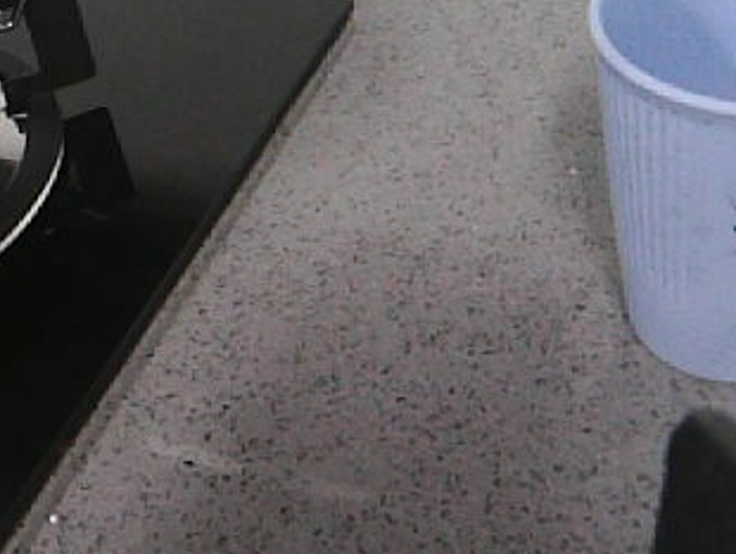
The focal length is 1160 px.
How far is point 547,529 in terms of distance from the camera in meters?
0.314

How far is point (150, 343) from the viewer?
377 mm

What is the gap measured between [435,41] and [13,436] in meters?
0.237

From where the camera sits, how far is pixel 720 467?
4.12 inches

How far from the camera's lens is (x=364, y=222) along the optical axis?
16.03 inches

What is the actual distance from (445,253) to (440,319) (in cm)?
3.0

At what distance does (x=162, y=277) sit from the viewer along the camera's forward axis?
1.271 ft

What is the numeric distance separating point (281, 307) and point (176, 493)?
74 millimetres

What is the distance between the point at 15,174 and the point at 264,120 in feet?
0.311

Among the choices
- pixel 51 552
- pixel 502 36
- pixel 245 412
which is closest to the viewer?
pixel 51 552

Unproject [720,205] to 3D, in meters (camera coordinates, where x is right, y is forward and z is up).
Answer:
(0.084, 0.279, 0.017)

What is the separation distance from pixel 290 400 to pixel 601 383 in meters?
0.092

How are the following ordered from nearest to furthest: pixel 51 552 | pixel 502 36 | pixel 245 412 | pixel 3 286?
pixel 51 552 < pixel 245 412 < pixel 3 286 < pixel 502 36

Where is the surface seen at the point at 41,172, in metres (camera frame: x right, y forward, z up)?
(-0.121, 0.426, 0.039)

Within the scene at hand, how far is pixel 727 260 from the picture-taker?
294mm

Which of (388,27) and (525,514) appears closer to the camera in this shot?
(525,514)

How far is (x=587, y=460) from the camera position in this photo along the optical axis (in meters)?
0.327

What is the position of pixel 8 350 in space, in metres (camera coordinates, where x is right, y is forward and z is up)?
(-0.115, 0.372, -0.023)

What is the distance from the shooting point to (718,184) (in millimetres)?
273

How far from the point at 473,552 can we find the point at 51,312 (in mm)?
161

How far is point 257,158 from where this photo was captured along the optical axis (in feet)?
1.437

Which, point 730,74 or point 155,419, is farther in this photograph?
point 155,419

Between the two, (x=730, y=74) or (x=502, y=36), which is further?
(x=502, y=36)
